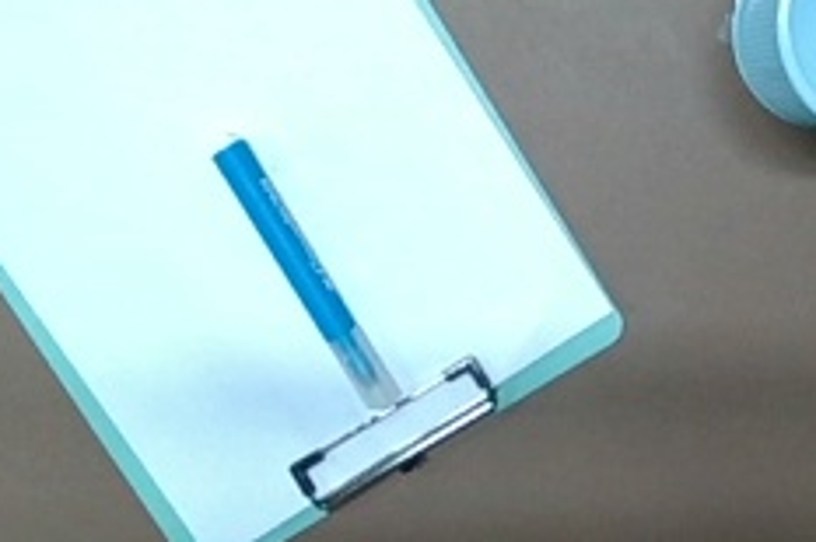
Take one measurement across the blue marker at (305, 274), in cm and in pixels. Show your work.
Physical span ≈ 12.9 cm
Edges: (229, 149), (388, 408)
Apparent span = sqrt((388 - 229)^2 + (408 - 149)^2) = 304 px
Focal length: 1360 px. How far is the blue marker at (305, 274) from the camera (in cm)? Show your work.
Depth = focal length * physical span / apparent span = 1360 * 12.9 / 304 = 57.7 cm
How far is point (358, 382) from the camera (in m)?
0.589
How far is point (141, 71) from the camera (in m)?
0.570
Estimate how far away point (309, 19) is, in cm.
56.8
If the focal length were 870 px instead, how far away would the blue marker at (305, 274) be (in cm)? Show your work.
Depth = focal length * physical span / apparent span = 870 * 12.9 / 304 = 36.9 cm
